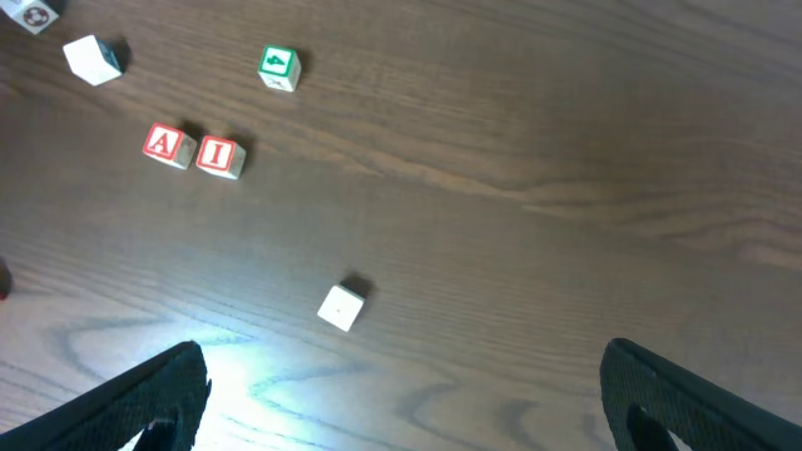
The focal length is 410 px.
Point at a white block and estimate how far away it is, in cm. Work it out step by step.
Position in the image: (90, 55)
Opposite edges: (72, 68), (112, 52)
Span in pixels = sqrt((112 - 72)**2 + (68 - 52)**2) = 43 px
Real span ~ 3.9 cm
Distance from the camera = focal length * real span / span in pixels = 410 * 3.9 / 43 = 37.2 cm
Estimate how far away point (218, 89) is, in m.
0.412
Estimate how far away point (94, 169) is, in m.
0.399
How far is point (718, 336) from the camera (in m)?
0.394
